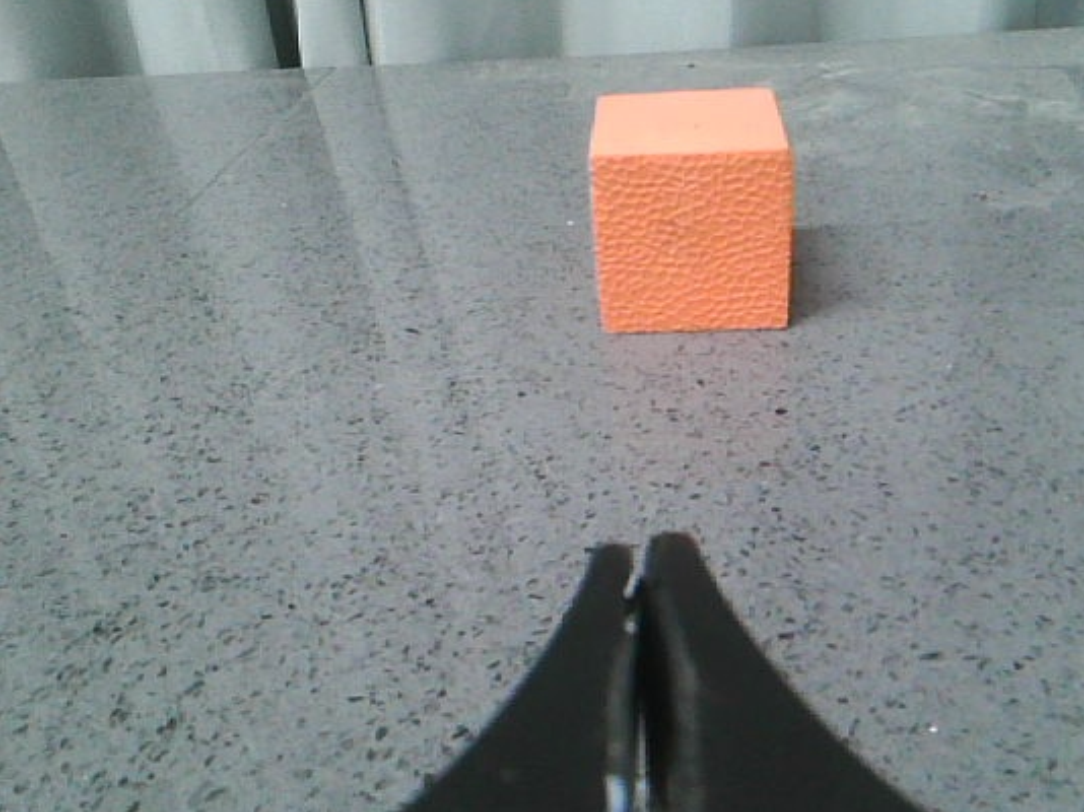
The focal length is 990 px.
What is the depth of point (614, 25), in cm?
65.8
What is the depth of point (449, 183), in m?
0.467
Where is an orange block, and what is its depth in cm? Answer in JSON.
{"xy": [693, 167], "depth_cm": 29.4}
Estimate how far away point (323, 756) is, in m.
0.192
